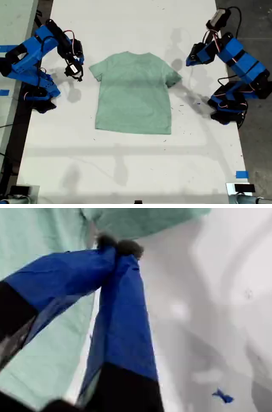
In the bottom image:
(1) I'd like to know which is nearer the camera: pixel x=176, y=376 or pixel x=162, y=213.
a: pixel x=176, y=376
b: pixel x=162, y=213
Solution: b
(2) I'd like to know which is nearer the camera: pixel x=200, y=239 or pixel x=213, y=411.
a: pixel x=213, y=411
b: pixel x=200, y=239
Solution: b
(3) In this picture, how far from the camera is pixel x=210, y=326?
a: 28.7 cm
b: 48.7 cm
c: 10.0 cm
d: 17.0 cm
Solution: a
